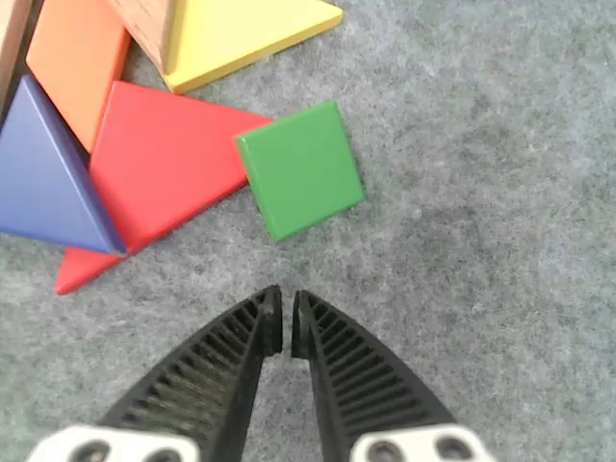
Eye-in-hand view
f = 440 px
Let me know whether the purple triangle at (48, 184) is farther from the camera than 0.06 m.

Yes.

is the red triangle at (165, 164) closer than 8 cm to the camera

No.

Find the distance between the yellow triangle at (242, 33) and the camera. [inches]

6.0

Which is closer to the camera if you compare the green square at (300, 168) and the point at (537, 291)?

green square at (300, 168)

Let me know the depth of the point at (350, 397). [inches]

3.4

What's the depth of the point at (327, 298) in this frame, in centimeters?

14.9

